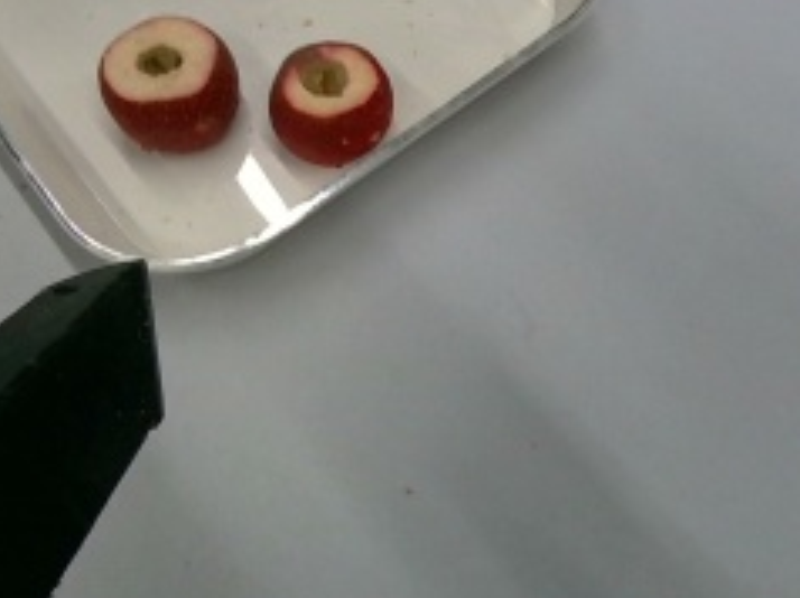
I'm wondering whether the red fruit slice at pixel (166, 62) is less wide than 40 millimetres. Yes
